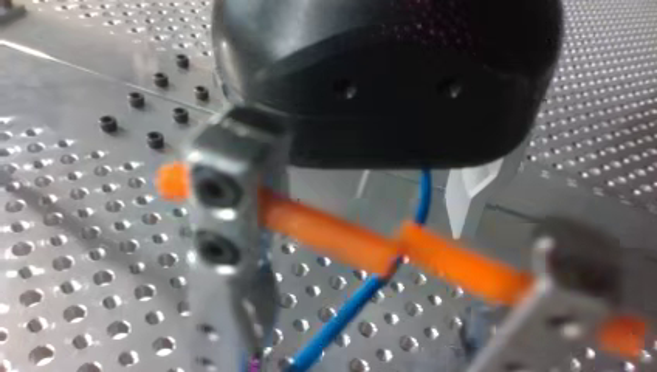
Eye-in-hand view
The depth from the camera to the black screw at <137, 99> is 30 centimeters.
